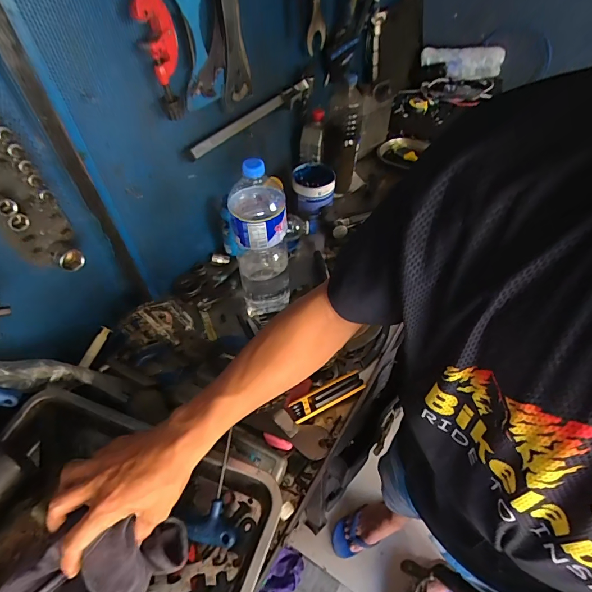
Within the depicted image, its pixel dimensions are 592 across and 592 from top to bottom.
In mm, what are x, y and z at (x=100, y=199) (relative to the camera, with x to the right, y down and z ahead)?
(-281, -138, 539)

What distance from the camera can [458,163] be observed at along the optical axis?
23.2 cm

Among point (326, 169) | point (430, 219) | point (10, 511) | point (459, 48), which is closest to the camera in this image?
point (430, 219)

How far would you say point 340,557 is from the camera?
1.151 metres

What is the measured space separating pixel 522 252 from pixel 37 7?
532 millimetres

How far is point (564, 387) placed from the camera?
21.5 centimetres

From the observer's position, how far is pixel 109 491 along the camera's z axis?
36.1 cm

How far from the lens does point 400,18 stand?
105.1 centimetres

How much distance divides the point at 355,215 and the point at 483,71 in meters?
0.737

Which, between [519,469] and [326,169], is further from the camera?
[326,169]

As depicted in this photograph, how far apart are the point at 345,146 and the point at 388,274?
631mm

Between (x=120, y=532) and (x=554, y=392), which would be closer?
(x=554, y=392)

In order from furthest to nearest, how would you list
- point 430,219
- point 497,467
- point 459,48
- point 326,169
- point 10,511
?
1. point 459,48
2. point 326,169
3. point 10,511
4. point 497,467
5. point 430,219

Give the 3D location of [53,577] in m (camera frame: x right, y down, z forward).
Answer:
(-0.237, 0.274, 0.366)

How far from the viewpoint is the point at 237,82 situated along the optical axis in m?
0.659

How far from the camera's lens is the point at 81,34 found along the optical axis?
451 millimetres

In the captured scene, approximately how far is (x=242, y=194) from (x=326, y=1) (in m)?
0.510

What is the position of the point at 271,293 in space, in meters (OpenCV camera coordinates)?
(-0.047, -0.005, 0.722)

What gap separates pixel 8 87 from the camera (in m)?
0.400

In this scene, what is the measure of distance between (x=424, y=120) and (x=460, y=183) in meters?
1.014

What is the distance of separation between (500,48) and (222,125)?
956 mm

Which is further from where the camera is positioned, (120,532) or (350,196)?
(350,196)

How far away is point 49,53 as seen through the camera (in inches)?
16.67
